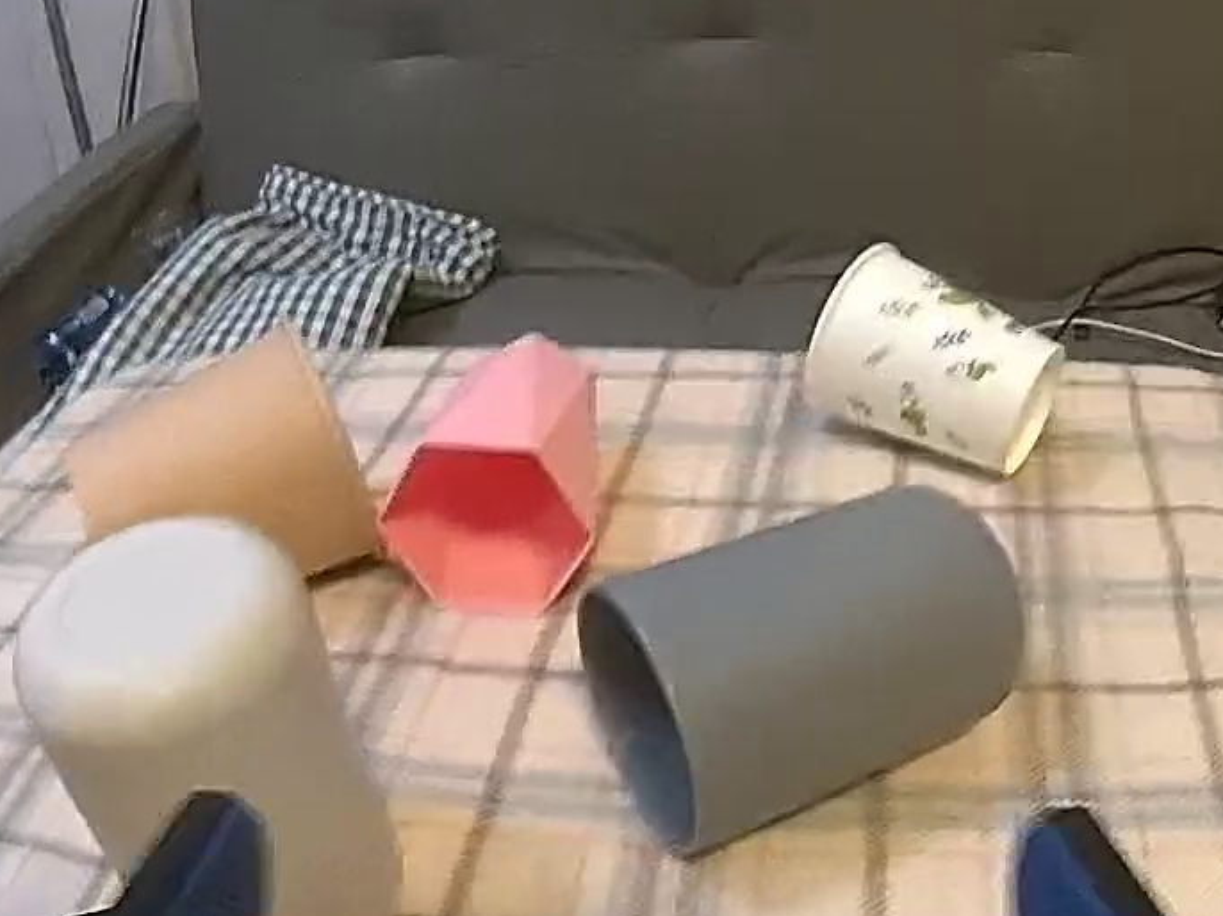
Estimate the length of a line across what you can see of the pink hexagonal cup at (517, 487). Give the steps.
Physical span ≈ 6.1 cm
Edge pixels: (428, 426), (593, 539)
Apparent span = √((593 − 428)² + (539 − 426)²) = 200 px
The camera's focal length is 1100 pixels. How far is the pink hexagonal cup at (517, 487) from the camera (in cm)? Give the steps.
Distance = focal length × physical span / apparent span = 1100 × 6.1 / 200 = 33.5 cm
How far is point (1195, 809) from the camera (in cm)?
26.5
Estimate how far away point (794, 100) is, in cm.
93.8
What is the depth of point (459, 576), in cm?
36.2
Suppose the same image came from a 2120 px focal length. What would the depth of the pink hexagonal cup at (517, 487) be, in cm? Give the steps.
Distance = focal length × physical span / apparent span = 2120 × 6.1 / 200 = 64.7 cm
